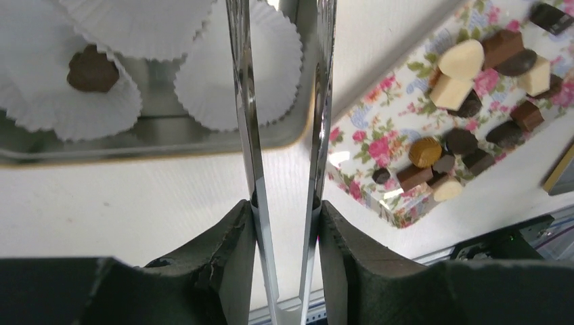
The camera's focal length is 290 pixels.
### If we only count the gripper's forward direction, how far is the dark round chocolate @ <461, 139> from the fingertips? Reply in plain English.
13.1 cm along the approach axis.

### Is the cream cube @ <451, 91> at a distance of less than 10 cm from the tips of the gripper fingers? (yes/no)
no

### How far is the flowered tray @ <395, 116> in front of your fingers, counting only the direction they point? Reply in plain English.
I'd say 12.9 cm.

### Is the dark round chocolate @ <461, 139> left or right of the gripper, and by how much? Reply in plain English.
17.6 cm right, more or less.

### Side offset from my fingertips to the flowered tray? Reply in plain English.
9.9 cm right.

